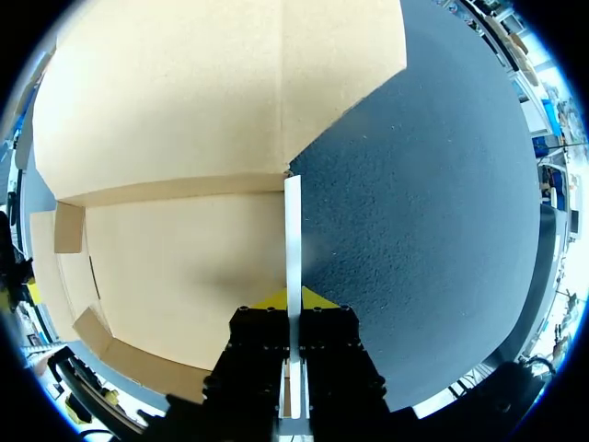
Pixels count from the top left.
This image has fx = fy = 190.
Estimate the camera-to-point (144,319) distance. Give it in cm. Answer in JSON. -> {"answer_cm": 10.4}
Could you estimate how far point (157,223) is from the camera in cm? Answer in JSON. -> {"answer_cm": 10.0}
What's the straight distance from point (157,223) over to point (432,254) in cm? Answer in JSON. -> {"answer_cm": 18.8}
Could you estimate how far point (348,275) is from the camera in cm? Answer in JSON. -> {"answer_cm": 11.1}
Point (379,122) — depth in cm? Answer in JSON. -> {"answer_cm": 10.6}
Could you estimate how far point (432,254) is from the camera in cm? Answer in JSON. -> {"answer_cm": 11.4}
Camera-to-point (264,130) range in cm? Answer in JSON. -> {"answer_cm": 10.3}
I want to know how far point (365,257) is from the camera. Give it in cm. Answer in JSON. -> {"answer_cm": 11.1}
